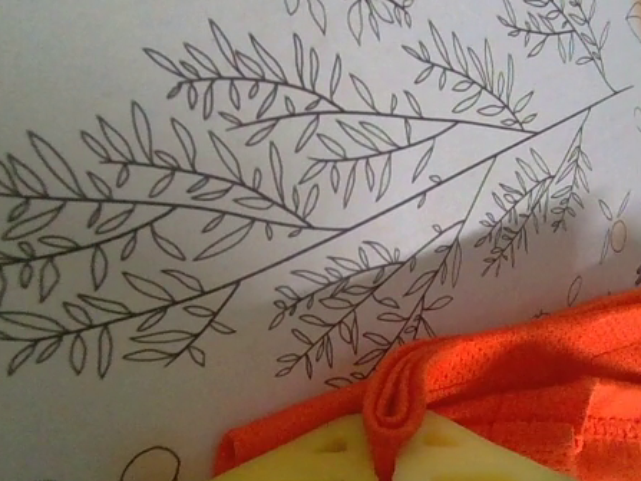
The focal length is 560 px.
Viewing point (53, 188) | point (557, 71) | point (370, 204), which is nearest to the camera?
point (53, 188)

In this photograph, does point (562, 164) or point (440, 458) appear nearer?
point (440, 458)

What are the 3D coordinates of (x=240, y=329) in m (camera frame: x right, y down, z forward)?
(-0.012, 0.013, 0.084)

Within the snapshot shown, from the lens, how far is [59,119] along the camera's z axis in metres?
0.067

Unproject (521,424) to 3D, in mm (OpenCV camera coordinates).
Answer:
(36, 33, 97)

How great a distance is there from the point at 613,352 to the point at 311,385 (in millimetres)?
64

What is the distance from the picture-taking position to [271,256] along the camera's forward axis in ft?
0.281

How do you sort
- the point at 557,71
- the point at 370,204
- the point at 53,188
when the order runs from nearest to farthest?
the point at 53,188
the point at 370,204
the point at 557,71

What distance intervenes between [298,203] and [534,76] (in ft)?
0.220

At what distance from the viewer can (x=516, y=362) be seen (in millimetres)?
102

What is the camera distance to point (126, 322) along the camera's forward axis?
0.074 metres

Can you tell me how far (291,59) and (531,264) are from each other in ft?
0.245

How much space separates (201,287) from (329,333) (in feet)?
0.079

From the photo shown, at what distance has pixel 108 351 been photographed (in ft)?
0.240

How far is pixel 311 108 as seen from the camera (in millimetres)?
87

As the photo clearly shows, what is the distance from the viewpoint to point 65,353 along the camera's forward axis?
7.0 centimetres

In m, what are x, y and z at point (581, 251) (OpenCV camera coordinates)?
(0.067, 0.003, 0.138)

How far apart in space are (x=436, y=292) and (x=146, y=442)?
0.058 m

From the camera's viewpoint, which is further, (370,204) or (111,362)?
(370,204)

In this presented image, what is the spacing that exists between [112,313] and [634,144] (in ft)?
0.469

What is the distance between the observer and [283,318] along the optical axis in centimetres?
8.8

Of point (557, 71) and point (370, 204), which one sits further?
point (557, 71)

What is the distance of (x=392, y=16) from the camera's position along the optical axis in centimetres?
9.5
